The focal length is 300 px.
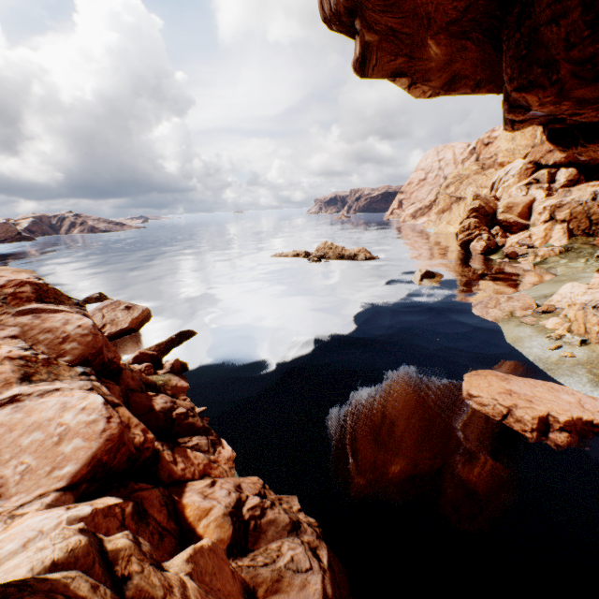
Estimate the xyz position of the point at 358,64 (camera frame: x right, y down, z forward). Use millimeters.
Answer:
(4477, -17733, 22562)

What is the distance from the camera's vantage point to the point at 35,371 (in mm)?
6883

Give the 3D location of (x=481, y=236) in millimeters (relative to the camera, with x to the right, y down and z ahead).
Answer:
(25395, -8813, 41781)

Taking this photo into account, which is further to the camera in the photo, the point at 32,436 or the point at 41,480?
the point at 32,436

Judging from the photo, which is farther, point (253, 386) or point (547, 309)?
point (547, 309)

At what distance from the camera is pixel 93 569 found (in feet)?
9.06

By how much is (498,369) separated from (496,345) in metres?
2.77

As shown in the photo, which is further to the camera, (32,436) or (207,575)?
(32,436)

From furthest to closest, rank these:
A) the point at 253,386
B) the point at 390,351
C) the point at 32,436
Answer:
the point at 390,351 → the point at 253,386 → the point at 32,436

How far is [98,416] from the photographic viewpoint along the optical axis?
5938mm

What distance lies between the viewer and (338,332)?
19859 mm

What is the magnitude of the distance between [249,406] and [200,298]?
18.4 meters

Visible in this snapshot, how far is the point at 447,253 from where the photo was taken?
45188 mm

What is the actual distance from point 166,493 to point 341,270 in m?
33.0

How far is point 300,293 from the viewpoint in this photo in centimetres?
2898

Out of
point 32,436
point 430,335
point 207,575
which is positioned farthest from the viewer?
point 430,335

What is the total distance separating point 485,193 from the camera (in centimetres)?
6681

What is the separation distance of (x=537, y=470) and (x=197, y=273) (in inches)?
1515

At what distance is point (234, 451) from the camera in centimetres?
1071

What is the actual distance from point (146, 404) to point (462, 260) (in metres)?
40.4

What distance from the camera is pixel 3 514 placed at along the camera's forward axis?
14.7ft

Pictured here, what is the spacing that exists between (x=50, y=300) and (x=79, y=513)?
806 cm

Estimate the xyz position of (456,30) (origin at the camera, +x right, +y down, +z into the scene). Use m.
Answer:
(9.31, -15.98, 17.78)
